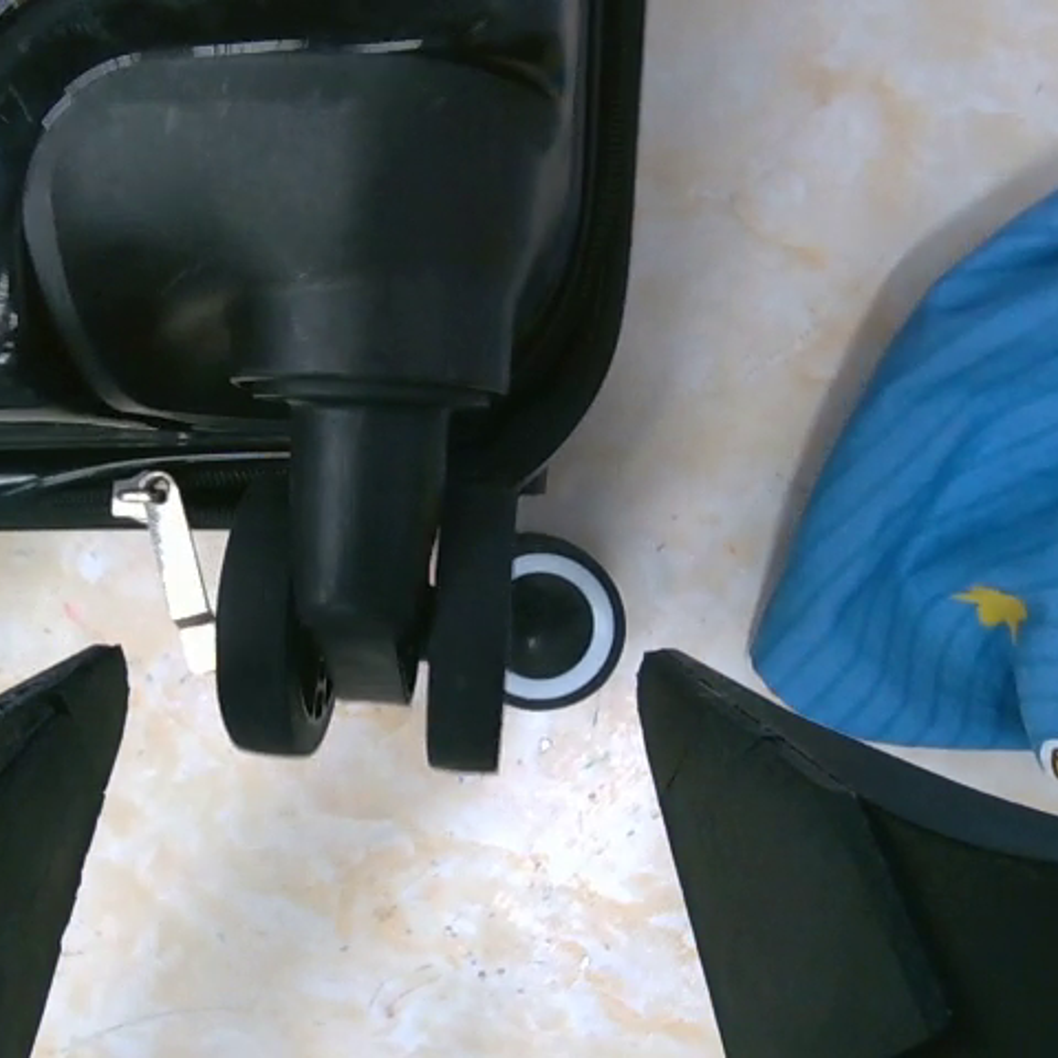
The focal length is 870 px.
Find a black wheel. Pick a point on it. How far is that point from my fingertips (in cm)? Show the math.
Where the fingertips would meet: at (383, 654), depth ≈ 14.9 cm
Black wheel: at (569, 616), depth ≈ 26.8 cm
Ahead = object depth - fingertip depth = 26.8 - 14.9 = 11.9 cm
Right of the fingertips ≈ 5.5 cm
Down from the fingertips ≈ 0.4 cm
Straight-line distance = √(ahead² + right² + down²) = √(11.9² + 5.5² + 0.4²) = 13.1 cm
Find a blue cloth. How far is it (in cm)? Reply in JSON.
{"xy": [937, 616], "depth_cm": 29.0}
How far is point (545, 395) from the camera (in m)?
0.20
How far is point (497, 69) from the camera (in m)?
0.11
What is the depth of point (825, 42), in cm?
28.8
